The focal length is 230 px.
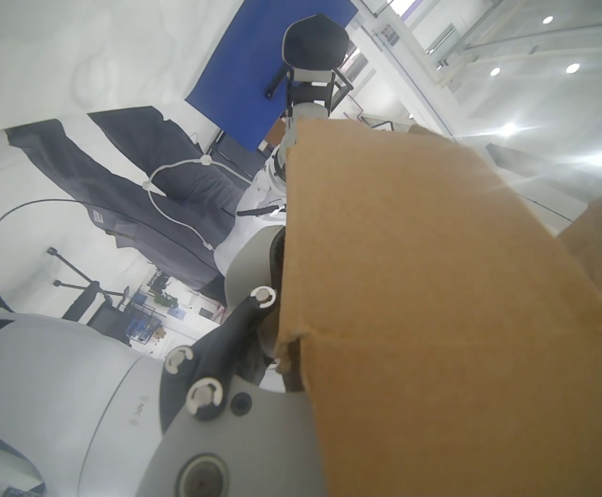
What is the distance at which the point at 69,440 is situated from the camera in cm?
24.7

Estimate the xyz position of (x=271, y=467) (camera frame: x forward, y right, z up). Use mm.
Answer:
(51, -5, -52)

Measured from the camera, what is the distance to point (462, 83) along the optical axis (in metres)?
5.548

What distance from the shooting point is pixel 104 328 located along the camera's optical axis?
2.274 meters

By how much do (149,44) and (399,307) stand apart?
0.393 metres

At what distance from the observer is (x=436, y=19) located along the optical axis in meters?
4.778

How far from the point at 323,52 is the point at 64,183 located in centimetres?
93.8

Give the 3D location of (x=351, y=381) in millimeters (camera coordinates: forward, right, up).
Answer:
(56, 15, -34)

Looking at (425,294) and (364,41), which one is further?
(364,41)

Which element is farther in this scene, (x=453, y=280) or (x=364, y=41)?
(x=364, y=41)

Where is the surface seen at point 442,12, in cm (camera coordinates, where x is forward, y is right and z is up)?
(467.6, 351.4, 549.6)

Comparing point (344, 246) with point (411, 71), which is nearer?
point (344, 246)

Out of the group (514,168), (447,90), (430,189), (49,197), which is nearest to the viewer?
(430,189)

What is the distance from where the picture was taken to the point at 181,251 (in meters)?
0.759

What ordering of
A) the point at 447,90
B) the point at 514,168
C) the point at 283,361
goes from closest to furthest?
the point at 283,361
the point at 514,168
the point at 447,90

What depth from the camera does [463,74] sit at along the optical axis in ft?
17.628

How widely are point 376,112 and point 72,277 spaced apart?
7997 millimetres

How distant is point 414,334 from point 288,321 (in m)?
0.035

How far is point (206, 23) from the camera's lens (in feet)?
1.120

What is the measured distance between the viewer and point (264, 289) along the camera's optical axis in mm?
85

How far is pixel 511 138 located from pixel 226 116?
22.518 ft

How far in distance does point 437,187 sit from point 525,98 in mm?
7098

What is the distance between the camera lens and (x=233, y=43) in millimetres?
449
